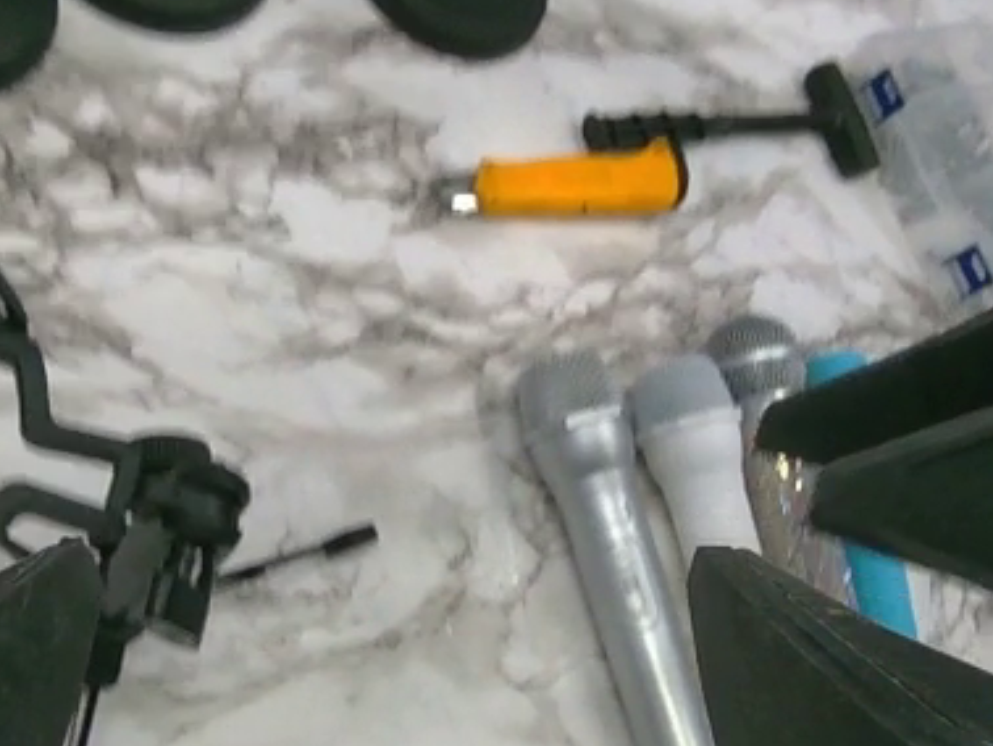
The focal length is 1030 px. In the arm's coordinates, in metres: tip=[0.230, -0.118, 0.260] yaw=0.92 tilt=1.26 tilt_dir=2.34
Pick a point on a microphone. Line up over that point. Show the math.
Microphone: pixel (573, 418)
Spot straight below the gripper: (126, 720)
Gap right in the image ≈ 0.164 m
Gap up in the image ≈ 0.125 m
Image right, in the arm's axes = (cos(yaw), sin(yaw)) = (cos(0.92), sin(0.92)) = (0.606, 0.796)
Image up, in the arm's axes = (-sin(yaw), cos(yaw)) = (-0.796, 0.606)
Move = gap right × image right + gap up × image up = 0.164 × (0.606, 0.796) + 0.125 × (-0.796, 0.606) = (0.000, 0.206) m
New position = tip + move = (0.230, -0.118) + (0.000, 0.206) = (0.230, 0.088) m
Length of the move = √(0.000² + 0.206²) = 0.206 m
Lined up before moving (within 0.02 m)? 0.206 ≥ 0.02, so no
